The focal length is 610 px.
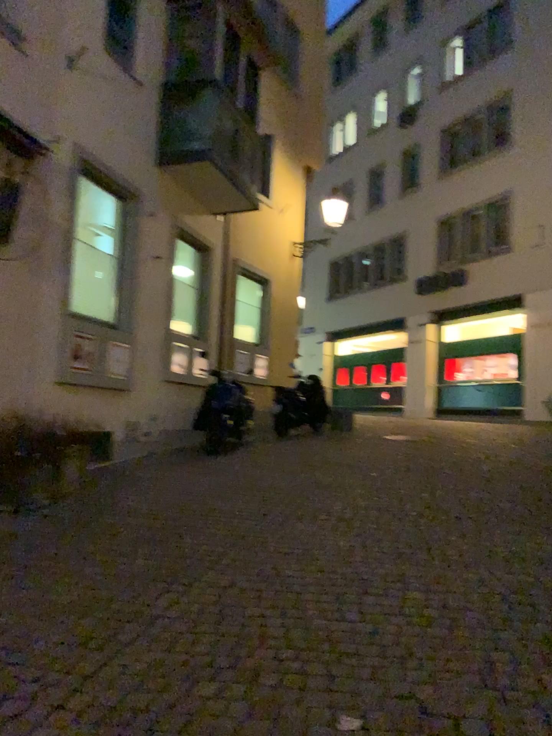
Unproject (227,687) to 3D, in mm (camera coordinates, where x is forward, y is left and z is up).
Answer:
(2352, 183, -1257)

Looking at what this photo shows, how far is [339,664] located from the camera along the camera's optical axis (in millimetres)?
2523

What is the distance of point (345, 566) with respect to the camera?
12.3 feet

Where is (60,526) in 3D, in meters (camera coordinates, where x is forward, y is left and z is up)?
(4.45, 1.56, -1.21)

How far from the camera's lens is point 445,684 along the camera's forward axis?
92.7 inches

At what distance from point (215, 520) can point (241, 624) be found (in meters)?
1.93

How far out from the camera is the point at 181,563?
382 centimetres

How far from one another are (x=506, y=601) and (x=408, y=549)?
0.94 metres

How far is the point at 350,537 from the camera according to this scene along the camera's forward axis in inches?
172

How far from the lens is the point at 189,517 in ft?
16.1

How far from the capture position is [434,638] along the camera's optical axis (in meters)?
2.74

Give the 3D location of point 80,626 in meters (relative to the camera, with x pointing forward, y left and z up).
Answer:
(2.89, 0.92, -1.26)

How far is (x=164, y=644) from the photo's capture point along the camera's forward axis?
2.74m

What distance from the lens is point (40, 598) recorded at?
3.19 meters
